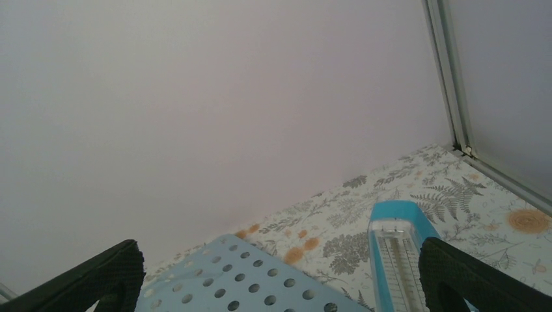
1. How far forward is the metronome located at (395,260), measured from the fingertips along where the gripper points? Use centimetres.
11.5
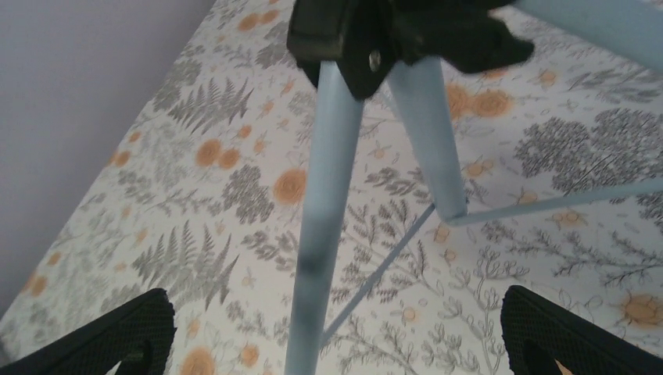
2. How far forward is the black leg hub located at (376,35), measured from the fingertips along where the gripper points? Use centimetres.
1.3
